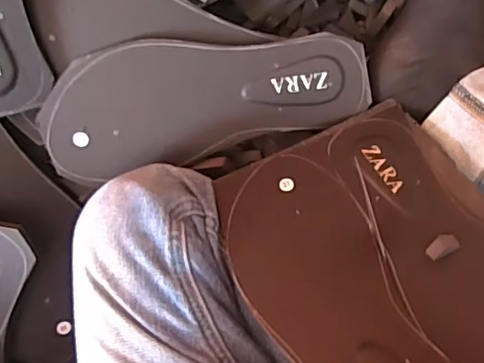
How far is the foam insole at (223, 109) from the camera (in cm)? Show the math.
Endpoints: (40, 132), (363, 50)
Physical size ≈ 26.2 cm
Size in pixels = √((363 − 40)² + (132 − 50)²) = 333 px
Focal length ≈ 540 px
Depth = focal length × physical size / size in pixels = 540 × 26.2 / 333 = 42.5 cm
